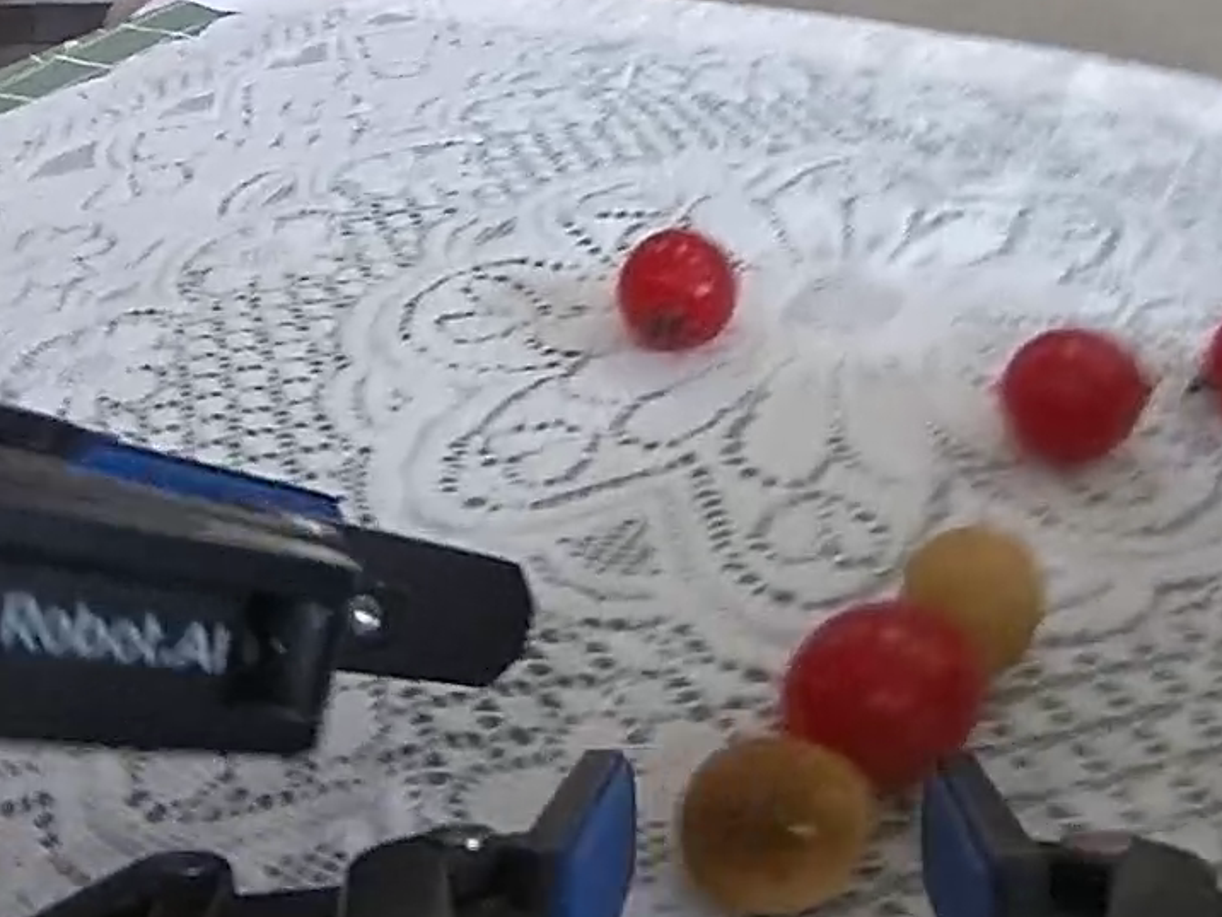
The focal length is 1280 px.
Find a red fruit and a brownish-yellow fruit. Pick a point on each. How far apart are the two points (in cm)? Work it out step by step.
Red fruit: at (883, 695), depth ~ 19.2 cm
Brownish-yellow fruit: at (777, 825), depth ~ 17.7 cm
Offset across the image ~ 2.3 cm
Depth offset = 19.2 - 17.7 = 1.5 cm
Total distance = sqrt(offset across the image**2 + depth offset**2) = sqrt(2.3**2 + 1.5**2) = 2.7 cm
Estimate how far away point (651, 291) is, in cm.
30.9
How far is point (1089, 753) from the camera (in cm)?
21.0
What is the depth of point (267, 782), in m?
0.201
